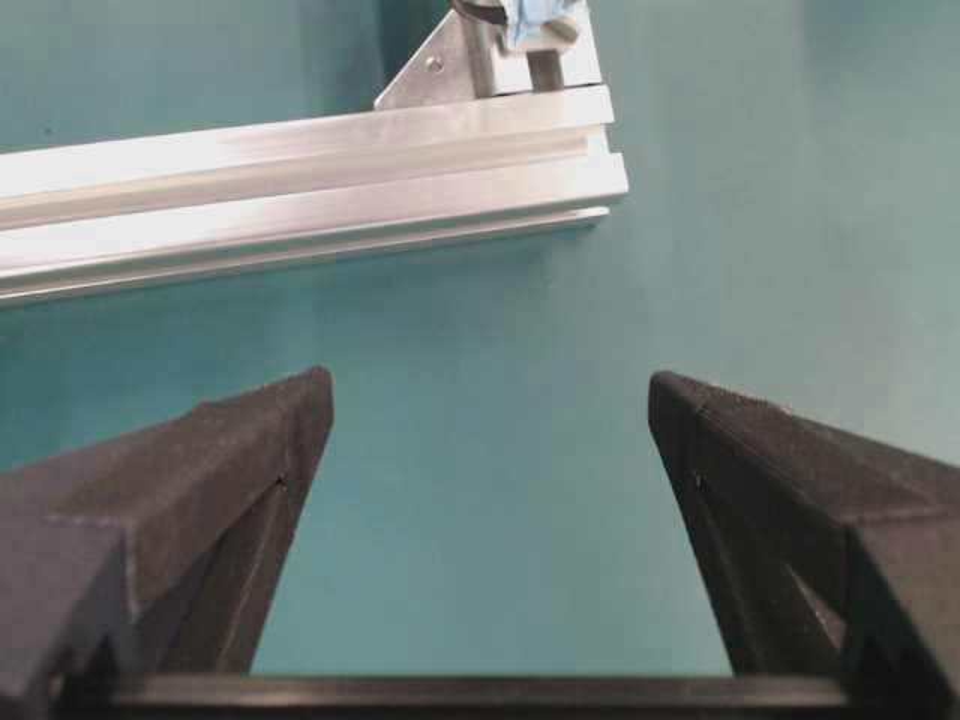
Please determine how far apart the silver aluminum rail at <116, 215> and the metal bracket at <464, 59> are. Roughly 96 millimetres.
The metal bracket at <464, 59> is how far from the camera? Roughly 248 millimetres.
